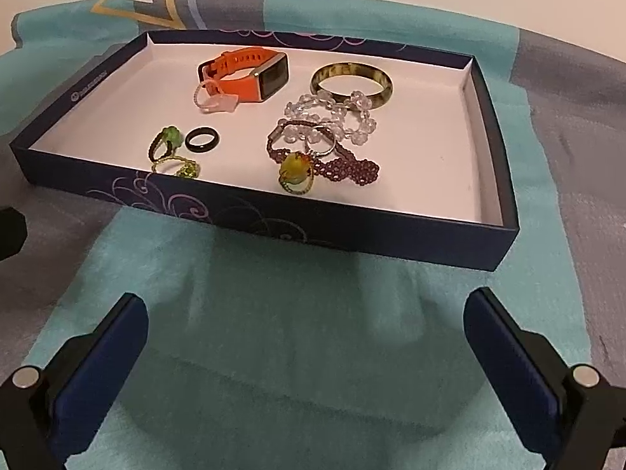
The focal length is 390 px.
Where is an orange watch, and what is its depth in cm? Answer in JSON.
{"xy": [267, 64], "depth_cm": 27.1}
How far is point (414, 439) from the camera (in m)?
0.118
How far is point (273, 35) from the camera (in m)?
0.310
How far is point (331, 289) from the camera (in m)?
0.168
